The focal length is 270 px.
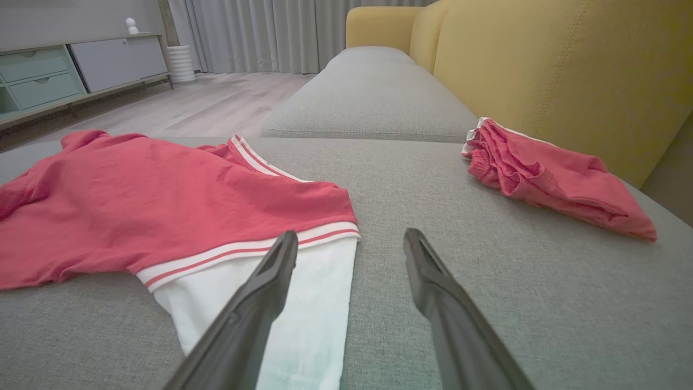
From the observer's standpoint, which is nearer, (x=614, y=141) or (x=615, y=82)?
(x=615, y=82)

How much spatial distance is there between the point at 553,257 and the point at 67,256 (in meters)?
0.379

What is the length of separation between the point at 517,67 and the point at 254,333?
72.1 centimetres

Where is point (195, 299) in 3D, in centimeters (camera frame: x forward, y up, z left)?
(16.5, -5.2, 9.4)

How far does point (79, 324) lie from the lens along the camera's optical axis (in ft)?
0.539

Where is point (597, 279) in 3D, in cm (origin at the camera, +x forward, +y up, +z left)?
(19.4, -4.7, -19.0)

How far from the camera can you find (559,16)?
1.452 feet

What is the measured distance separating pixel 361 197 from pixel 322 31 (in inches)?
143.71

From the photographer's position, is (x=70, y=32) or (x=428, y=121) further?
(x=70, y=32)

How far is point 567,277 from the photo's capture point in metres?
0.195

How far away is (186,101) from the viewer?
223.3 cm

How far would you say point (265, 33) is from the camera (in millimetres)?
3230

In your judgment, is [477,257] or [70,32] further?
[70,32]

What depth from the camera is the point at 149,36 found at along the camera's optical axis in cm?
226.0

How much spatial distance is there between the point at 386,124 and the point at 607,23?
397 millimetres

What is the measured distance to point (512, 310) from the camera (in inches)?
6.83

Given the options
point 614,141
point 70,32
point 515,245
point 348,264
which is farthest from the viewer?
point 70,32

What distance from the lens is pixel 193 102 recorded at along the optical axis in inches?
86.69

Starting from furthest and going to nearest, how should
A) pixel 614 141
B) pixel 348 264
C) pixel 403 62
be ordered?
1. pixel 403 62
2. pixel 614 141
3. pixel 348 264

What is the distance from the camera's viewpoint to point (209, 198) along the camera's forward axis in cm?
23.1

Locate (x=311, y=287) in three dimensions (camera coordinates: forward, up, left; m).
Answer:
(0.182, -0.048, 0.024)

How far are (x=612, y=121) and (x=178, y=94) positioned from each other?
118.50 inches

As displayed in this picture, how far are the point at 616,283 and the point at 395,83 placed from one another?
2.738ft
